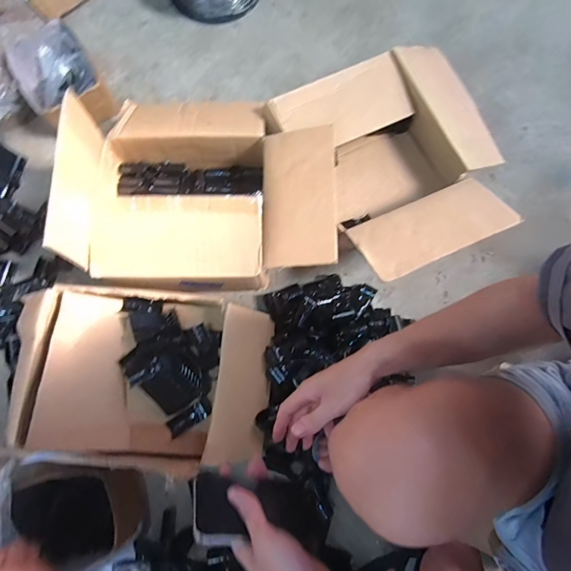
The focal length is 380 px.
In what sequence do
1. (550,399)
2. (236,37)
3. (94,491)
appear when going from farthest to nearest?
1. (236,37)
2. (94,491)
3. (550,399)

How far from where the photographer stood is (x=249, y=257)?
670 mm

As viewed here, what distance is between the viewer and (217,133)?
2.396 ft

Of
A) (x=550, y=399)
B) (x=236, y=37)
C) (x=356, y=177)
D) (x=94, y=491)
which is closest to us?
(x=550, y=399)

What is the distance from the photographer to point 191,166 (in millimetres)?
813

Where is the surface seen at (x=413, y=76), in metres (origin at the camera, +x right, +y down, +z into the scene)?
(0.256, -0.420, 0.756)

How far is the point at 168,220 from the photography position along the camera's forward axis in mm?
665

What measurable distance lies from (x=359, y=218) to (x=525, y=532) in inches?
22.37

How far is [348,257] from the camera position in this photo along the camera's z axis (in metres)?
0.80

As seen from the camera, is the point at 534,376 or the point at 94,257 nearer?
the point at 534,376

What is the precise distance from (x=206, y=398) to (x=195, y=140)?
1.606 ft

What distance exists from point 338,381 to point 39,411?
1.568 ft

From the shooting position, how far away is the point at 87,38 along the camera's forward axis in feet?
3.08

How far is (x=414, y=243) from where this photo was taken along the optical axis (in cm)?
64.2

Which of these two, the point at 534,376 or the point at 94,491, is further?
the point at 94,491

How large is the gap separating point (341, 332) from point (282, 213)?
0.25 m

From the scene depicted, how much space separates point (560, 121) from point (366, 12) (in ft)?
1.74

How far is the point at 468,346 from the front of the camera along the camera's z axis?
1.434 ft

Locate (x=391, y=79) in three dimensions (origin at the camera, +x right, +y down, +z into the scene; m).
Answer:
(0.207, -0.404, 0.739)

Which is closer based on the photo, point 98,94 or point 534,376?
point 534,376

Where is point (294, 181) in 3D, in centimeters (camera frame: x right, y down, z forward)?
(1.6, -19.1, 69.0)

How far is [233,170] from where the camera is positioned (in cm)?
82.8

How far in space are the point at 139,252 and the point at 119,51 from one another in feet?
1.98
